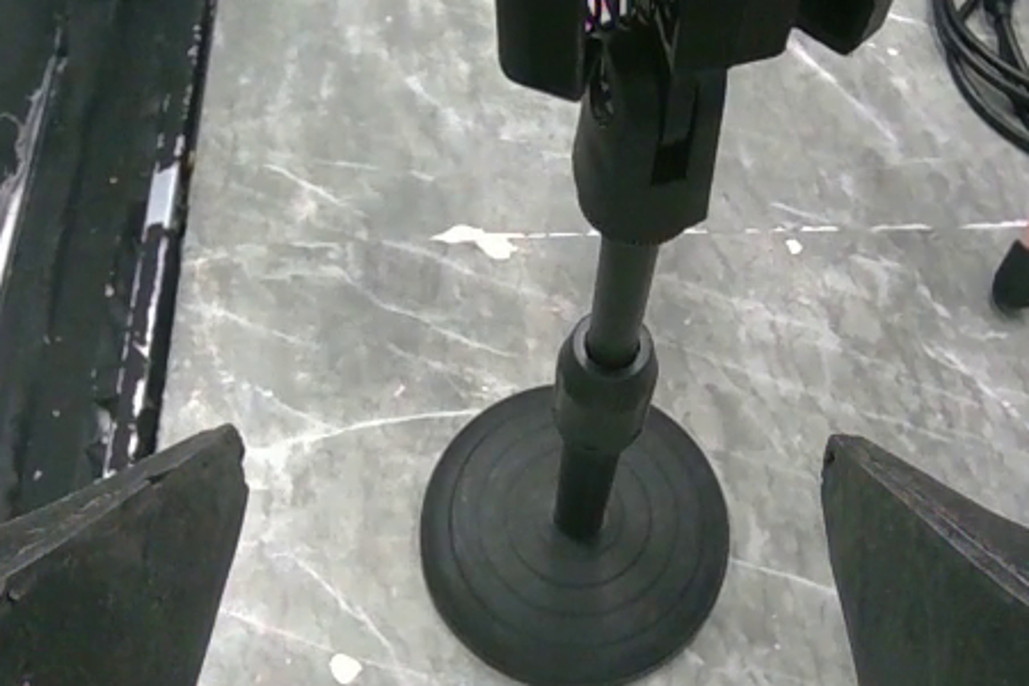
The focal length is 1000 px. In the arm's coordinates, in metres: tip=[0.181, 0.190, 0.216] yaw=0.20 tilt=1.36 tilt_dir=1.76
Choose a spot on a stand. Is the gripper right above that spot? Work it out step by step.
Stand: pixel (577, 511)
Where the gripper would land: (514, 680)
Offset right in the image ≈ 0.019 m
Offset up in the image ≈ 0.046 m
Image right, in the arm's axes = (cos(yaw), sin(yaw)) = (cos(0.20), sin(0.20)) = (0.980, 0.199)
Image up, in the arm's axes = (-sin(yaw), cos(yaw)) = (-0.199, 0.980)
Move = offset right × image right + offset up × image up = 0.019 × (0.980, 0.199) + 0.046 × (-0.199, 0.980) = (0.009, 0.049) m
Target = tip + move = (0.181, 0.190) + (0.009, 0.049) = (0.190, 0.239) m
Length of the move = √(0.009² + 0.049²) = 0.050 m
Lined up (within 0.02 m)? 0.050 ≥ 0.02, so no
